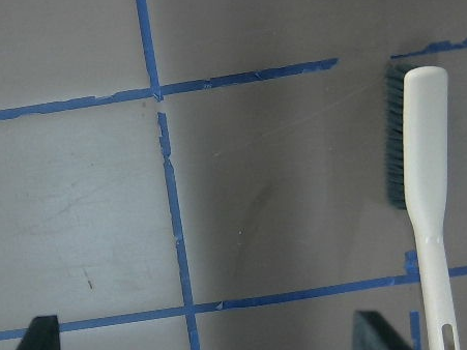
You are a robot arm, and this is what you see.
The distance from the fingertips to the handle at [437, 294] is 38.0cm.
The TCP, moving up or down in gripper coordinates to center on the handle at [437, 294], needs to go 10.5cm down.
